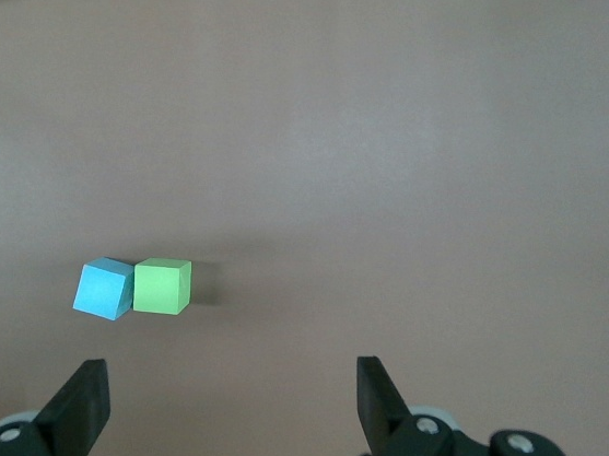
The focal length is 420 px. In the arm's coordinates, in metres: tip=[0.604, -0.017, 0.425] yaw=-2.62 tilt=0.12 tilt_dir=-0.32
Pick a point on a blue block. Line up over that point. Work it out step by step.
Blue block: pixel (104, 292)
Spot straight below the gripper: (275, 243)
Gap right in the picture ≈ -0.220 m
Gap up in the picture ≈ -0.056 m
Picture right, in the arm's axes = (cos(yaw), sin(yaw)) = (cos(-2.62), sin(-2.62)) = (-0.867, -0.498)
Picture up, in the arm's axes = (-sin(yaw), cos(yaw)) = (0.498, -0.867)
Move = gap right × picture right + gap up × picture up = -0.220 × (-0.867, -0.498) + (-0.056) × (0.498, -0.867) = (0.163, 0.158) m
Target = tip + move = (0.604, -0.017) + (0.163, 0.158) = (0.767, 0.141) m
Length of the move = √(0.163² + 0.158²) = 0.227 m
Lined up already (within 0.02 m)? 0.227 ≥ 0.02, so no
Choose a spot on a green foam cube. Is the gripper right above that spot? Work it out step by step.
Green foam cube: pixel (163, 279)
Spot straight below the gripper: (275, 243)
Gap right in the picture ≈ -0.140 m
Gap up in the picture ≈ -0.037 m
Picture right, in the arm's axes = (cos(yaw), sin(yaw)) = (cos(-2.62), sin(-2.62)) = (-0.867, -0.498)
Picture up, in the arm's axes = (-sin(yaw), cos(yaw)) = (0.498, -0.867)
Move = gap right × picture right + gap up × picture up = -0.140 × (-0.867, -0.498) + (-0.037) × (0.498, -0.867) = (0.103, 0.102) m
Target = tip + move = (0.604, -0.017) + (0.103, 0.102) = (0.707, 0.085) m
Length of the move = √(0.103² + 0.102²) = 0.145 m
Lined up (within 0.02 m)? 0.145 ≥ 0.02, so no
